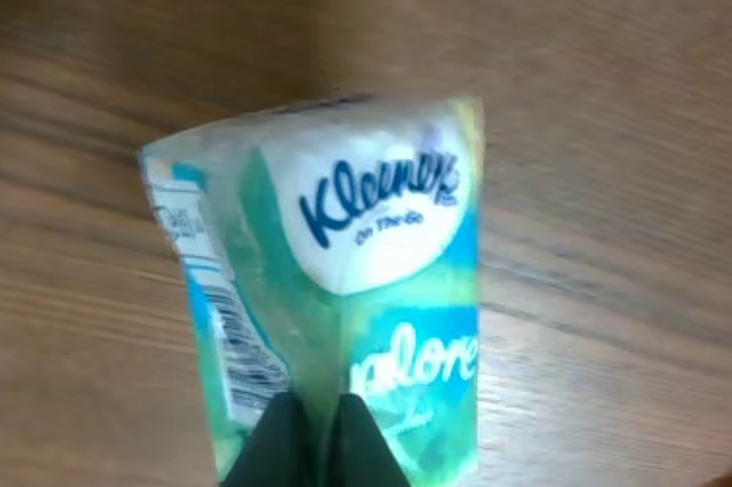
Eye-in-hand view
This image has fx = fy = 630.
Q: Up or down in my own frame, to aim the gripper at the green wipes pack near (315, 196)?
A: up
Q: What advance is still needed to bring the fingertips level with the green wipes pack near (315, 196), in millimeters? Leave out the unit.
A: 10
